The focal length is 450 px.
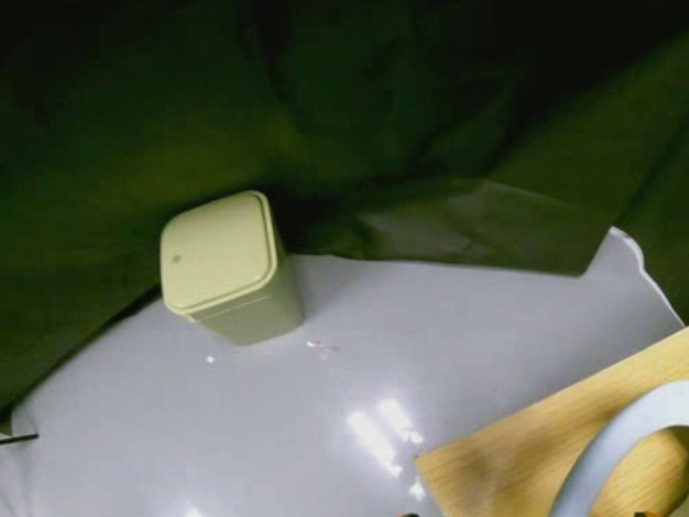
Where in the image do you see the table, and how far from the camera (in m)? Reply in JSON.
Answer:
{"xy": [495, 491], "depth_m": 0.143}

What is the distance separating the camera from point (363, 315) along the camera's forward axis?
36.05 inches

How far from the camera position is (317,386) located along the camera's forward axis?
857 mm

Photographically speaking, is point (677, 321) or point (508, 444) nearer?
point (508, 444)

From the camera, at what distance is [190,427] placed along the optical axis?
853 mm

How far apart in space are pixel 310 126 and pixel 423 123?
15.8 centimetres

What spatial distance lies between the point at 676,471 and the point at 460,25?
1.559ft

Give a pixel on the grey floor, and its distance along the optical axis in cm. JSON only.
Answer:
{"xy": [318, 396], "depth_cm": 84.7}

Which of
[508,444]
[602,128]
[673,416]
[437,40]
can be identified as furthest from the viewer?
[602,128]

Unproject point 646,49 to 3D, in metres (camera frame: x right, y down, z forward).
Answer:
(0.361, -0.369, 0.452)

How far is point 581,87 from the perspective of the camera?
1.776 feet

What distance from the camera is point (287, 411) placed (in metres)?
0.841

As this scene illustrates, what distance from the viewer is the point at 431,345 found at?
867mm

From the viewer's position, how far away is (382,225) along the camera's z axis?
865mm

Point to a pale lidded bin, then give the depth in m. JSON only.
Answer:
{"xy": [225, 268], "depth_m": 0.662}

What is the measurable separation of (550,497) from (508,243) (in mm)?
793

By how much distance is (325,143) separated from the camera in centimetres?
57.8

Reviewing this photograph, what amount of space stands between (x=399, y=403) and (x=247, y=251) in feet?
1.464

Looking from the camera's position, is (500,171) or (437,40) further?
(500,171)

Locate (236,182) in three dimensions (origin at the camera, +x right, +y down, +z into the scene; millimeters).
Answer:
(-167, -129, 632)
